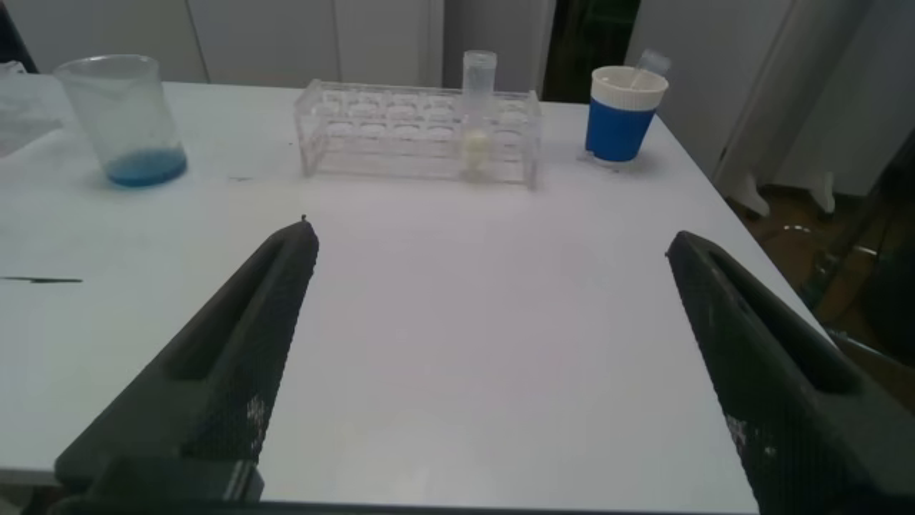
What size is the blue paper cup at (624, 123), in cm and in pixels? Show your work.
True size ≈ 10.0 cm
Endpoints: (621, 160), (631, 68)
Apparent size = √((631 - 621)² + (160 - 68)²) = 93 px
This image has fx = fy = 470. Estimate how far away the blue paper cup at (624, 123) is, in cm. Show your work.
Distance from the camera = focal length × true size / apparent size = 470 × 10.0 / 93 = 50.5 cm
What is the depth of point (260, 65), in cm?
133.4
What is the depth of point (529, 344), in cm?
31.7
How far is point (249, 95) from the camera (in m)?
0.637
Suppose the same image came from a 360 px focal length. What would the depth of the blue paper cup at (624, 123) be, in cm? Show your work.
Distance from the camera = focal length × true size / apparent size = 360 × 10.0 / 93 = 38.7 cm
